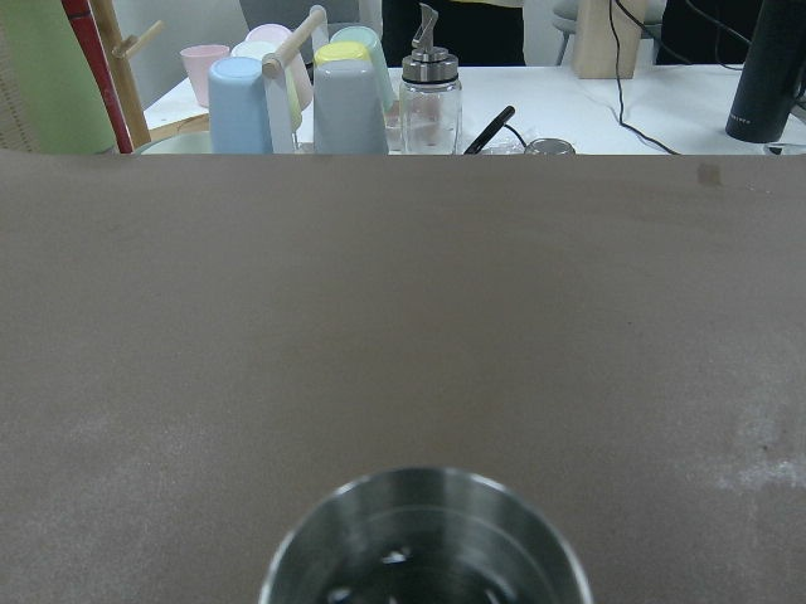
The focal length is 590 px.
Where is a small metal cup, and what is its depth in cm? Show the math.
Position in the image: (430, 560)
Edges: (287, 536), (561, 536)
Span in the image = 561 - 287 = 274 px
Physical span: about 9.5 cm
Distance from the camera = focal length * physical span / span in the image = 590 * 9.5 / 274 = 20.5 cm
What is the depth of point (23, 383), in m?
0.290
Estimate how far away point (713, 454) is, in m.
0.245
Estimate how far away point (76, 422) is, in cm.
26.8
